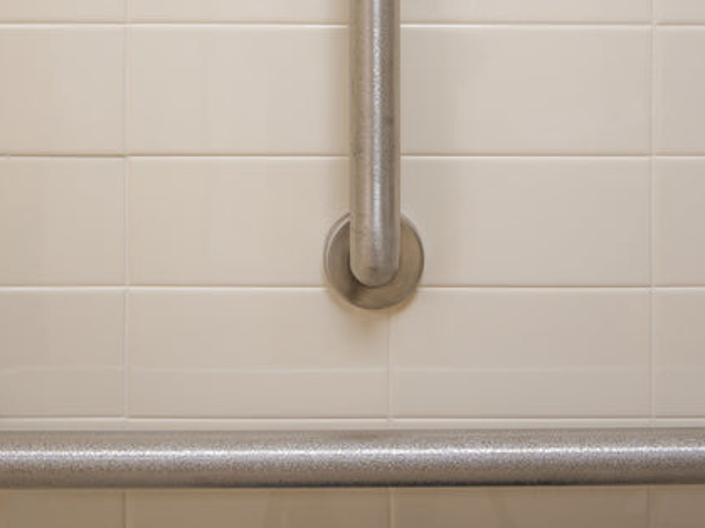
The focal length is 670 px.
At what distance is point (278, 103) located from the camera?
22.7 inches

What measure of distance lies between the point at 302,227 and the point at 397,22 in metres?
0.18

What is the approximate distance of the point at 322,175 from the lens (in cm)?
58

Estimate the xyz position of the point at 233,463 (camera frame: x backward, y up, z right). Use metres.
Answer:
(-0.50, -0.15, -0.09)

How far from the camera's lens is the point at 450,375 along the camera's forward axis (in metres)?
0.58

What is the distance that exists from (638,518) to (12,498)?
1.79ft

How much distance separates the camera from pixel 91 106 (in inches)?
22.7

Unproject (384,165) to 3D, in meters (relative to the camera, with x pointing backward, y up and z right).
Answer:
(-0.52, 0.08, 0.02)

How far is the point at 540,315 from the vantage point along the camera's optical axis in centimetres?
59

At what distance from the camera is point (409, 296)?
0.58 meters

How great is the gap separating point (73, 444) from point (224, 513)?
147 mm

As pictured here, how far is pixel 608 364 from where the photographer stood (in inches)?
23.1

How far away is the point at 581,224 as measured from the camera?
0.58 meters

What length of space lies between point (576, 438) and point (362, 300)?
0.20 meters

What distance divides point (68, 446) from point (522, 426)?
37 cm

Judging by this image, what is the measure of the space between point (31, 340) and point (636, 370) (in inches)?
20.7

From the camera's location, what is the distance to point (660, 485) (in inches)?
21.6

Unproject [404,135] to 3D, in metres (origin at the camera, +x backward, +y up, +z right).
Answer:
(-0.58, 0.11, 0.04)
